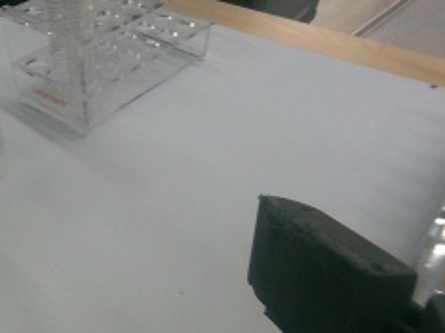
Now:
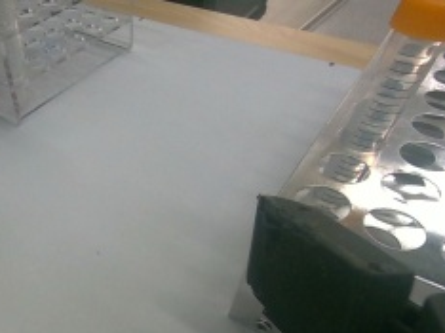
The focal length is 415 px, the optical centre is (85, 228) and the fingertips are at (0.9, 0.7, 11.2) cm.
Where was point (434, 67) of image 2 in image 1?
out of view
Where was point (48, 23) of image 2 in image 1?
[126, 27]
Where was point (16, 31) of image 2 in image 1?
[93, 34]
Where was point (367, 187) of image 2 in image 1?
out of view
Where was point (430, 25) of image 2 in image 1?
out of view
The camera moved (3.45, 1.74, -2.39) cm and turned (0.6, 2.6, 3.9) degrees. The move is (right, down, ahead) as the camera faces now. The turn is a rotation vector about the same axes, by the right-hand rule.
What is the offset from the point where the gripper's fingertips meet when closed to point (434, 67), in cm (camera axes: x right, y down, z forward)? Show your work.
Same point in image 1: out of view, so can't triangulate
Estimated depth ≈ 20.6 cm
Right of the camera ≈ 17.5 cm
Down from the camera ≈ -8.1 cm
Offset = (right, down, depth) - fingertips = (17.5, -8.1, 20.6) - (0.9, 0.7, 11.2) = (16.6, -8.8, 9.4) cm
Would the fingertips close on that exact spot? no
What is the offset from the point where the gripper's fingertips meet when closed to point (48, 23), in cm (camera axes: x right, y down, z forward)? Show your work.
Same point in image 1: (126, 27)
Lens distortion: small
With the camera's turn undone = (126, 27) rotated by (-0.6, -2.6, -3.9) degrees = (93, 31)
Parallax in x = 93 - 48 = 45 px
Pixels from centre = 93 - 85 = 8 px
Depth = (focal length * move right - pixels from centre * move ahead) / parallax = (415 * 3.45 - 8 * (-2.39)) / 45 = (1431.75 - (-19.12)) / 45 = 1450.87 / 45 = 32.2 cm
Right of the camera = (x - centre x) * depth / focal length = (48 - 85) * 32.2 / 415 = -2.9 cm
Down from the camera = (y - centre y) * depth / focal length = (23 - 228) * 32.2 / 415 = -15.9 cm
Offset = (right, down, depth) - fingertips = (-2.9, -15.9, 32.2) - (0.9, 0.7, 11.2) = (-3.8, -16.6, 21.0) cm
Would the fingertips close on that exact spot? no
